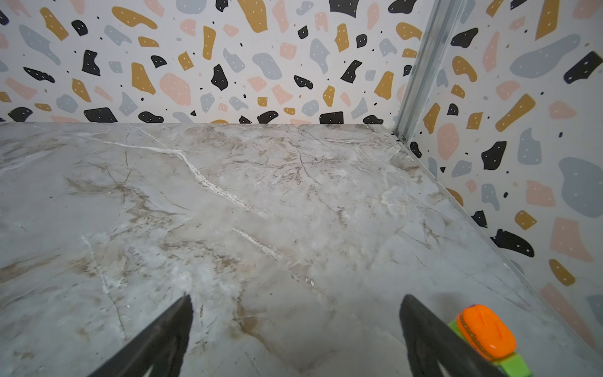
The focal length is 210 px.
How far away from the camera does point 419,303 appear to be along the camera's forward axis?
0.084 metres

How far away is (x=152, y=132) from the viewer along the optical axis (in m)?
0.409

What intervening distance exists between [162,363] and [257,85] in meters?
0.444

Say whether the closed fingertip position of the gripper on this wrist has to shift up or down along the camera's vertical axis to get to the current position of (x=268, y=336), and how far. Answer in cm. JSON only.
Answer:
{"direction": "down", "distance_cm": 6.1}

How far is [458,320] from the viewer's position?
0.513ft

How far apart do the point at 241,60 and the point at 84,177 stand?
312 mm

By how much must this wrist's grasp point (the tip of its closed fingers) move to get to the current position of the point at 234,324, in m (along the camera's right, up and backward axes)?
(-0.049, -0.055, -0.078)

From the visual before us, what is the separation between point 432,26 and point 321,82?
21.3 cm

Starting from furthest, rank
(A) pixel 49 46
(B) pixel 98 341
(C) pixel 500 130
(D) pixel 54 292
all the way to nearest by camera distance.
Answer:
1. (A) pixel 49 46
2. (C) pixel 500 130
3. (D) pixel 54 292
4. (B) pixel 98 341

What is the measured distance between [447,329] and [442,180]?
41.3 cm

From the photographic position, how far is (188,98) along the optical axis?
1.456ft

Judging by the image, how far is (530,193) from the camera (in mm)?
268

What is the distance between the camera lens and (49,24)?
35.8 centimetres

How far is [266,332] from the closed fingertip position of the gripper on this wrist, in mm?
98

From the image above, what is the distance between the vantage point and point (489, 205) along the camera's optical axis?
1.045 ft

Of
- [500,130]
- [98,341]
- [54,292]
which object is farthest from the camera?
[500,130]

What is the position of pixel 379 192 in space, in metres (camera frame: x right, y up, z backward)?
(0.120, -0.008, -0.307)

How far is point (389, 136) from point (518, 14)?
0.729 feet

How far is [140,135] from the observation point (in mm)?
398

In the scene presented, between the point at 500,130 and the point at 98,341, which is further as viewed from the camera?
the point at 500,130

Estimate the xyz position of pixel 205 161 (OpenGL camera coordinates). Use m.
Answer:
(-0.148, 0.037, -0.345)

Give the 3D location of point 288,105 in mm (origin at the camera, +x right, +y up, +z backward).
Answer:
(-18, 166, -465)

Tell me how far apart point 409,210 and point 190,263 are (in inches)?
10.60

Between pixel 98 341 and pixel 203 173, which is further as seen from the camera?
pixel 203 173

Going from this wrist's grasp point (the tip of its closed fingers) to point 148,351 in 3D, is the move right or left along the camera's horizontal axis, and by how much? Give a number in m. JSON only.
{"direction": "left", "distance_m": 0.046}

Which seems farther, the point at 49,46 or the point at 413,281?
the point at 49,46

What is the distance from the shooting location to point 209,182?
1.003ft
